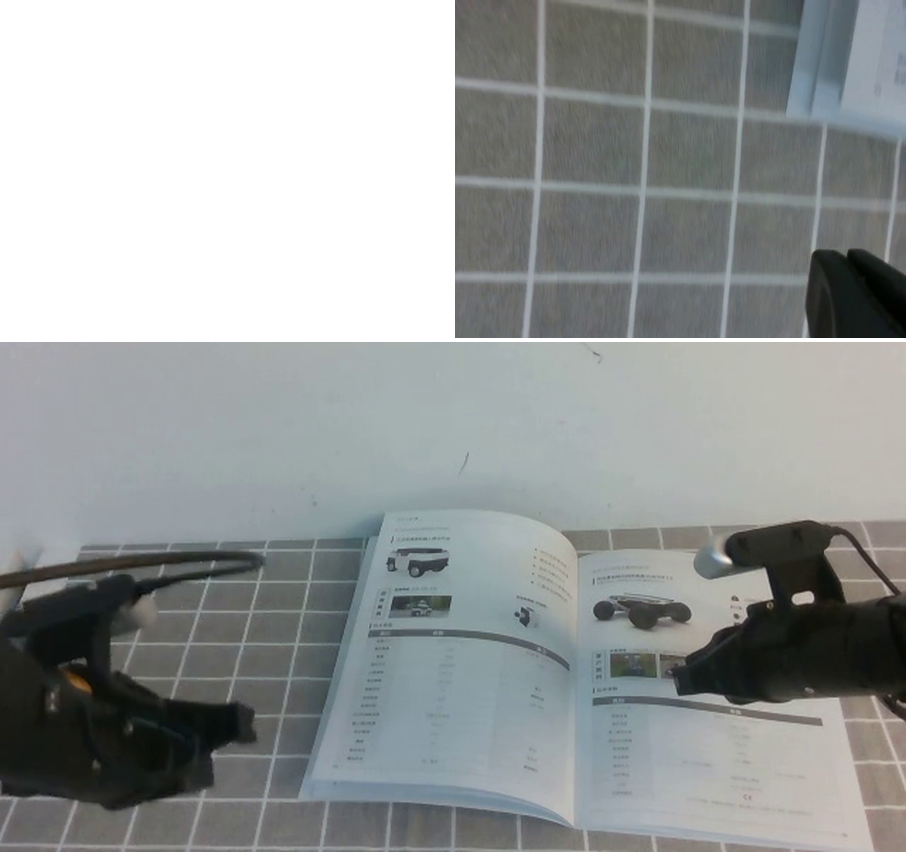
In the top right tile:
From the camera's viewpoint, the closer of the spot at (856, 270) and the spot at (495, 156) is the spot at (856, 270).
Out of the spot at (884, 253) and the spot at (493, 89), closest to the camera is the spot at (493, 89).
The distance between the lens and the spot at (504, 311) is 21.8 centimeters.
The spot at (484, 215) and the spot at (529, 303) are 5.0 centimeters apart.
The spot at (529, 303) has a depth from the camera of 22.1 centimeters.
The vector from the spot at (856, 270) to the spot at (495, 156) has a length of 17.9 centimeters.
